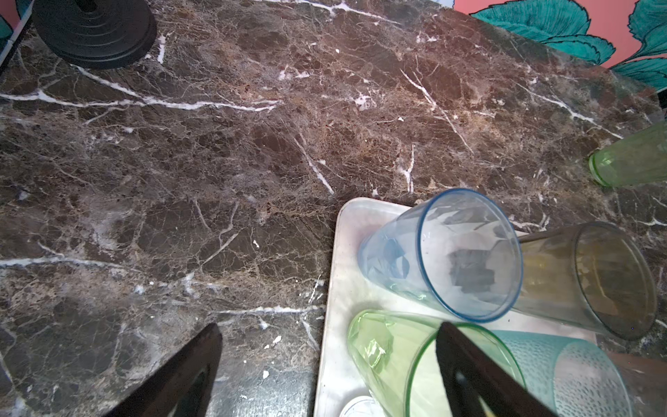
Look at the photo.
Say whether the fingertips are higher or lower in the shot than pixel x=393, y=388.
higher
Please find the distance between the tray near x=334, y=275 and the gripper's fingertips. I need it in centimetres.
17.6 centimeters
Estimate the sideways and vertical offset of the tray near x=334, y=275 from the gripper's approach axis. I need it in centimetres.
0.8 centimeters to the right and 10.4 centimeters down
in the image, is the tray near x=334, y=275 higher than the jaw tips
yes
